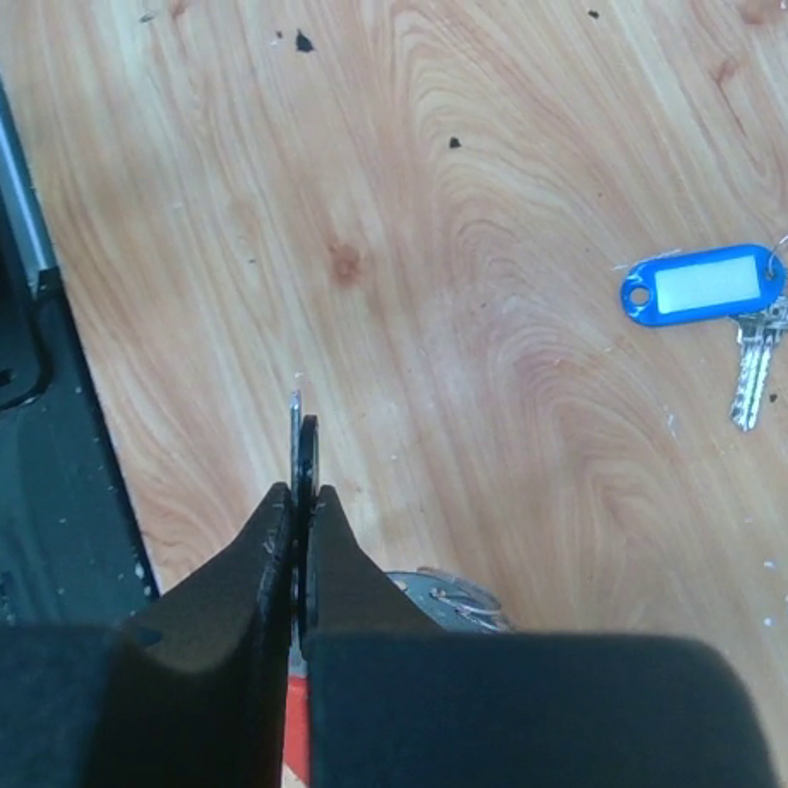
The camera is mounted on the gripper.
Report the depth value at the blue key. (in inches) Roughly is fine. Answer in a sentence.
It's about 9 inches away.
